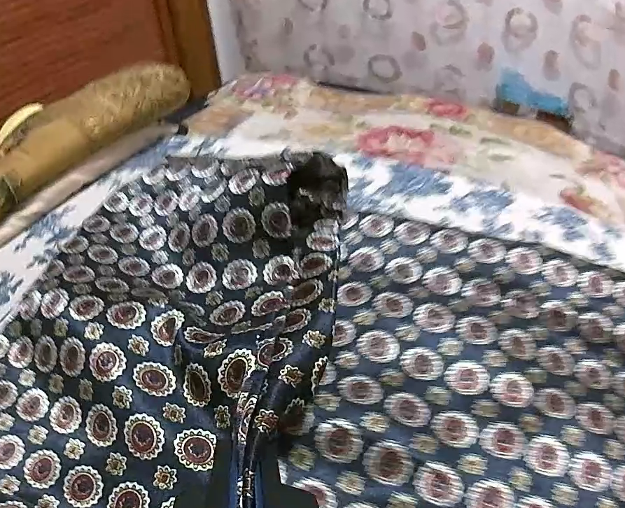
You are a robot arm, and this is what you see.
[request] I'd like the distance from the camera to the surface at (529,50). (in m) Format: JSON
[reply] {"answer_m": 1.53}
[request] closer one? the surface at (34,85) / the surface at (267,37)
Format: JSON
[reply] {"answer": "surface at (34,85)"}
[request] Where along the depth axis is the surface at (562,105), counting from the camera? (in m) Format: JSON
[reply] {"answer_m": 1.51}
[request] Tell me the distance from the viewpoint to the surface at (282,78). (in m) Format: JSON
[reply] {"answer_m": 1.47}
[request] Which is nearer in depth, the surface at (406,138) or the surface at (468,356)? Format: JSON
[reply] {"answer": "surface at (468,356)"}
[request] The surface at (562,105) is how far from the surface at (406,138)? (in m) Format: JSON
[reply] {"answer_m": 0.90}
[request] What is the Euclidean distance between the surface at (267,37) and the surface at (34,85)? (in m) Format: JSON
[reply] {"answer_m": 1.42}
